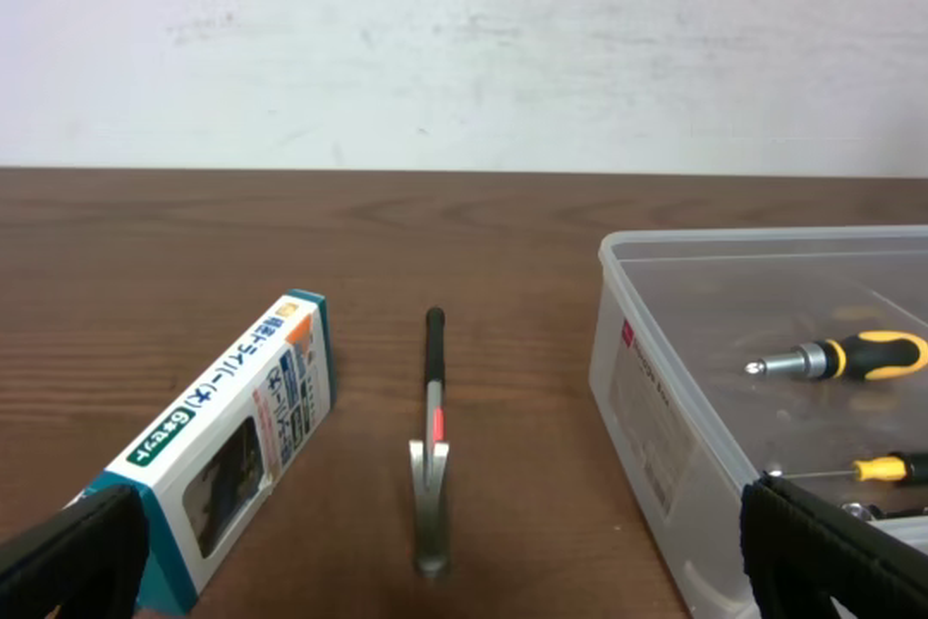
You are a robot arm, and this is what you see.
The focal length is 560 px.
Input: Say whether the arm needs to shift left or right to align with the box at (210, 456).
Output: Left.
Input: What's the range from the camera to the box at (210, 456)?
Output: 8.6 inches.
